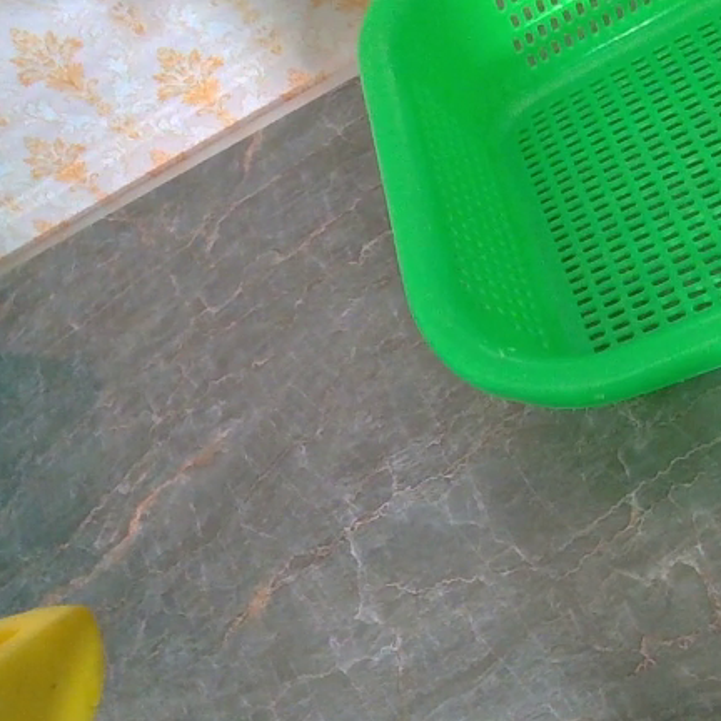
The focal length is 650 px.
Relative to the gripper's current aim, how far over and up or down is the green basket @ (645, 189) (mm)? Number only. Count right and up as positive.
=> (+108, +21)
How far in front of the end effector tip, along its axis, is the green basket @ (645, 189) (mm)? Number only.
=> 262
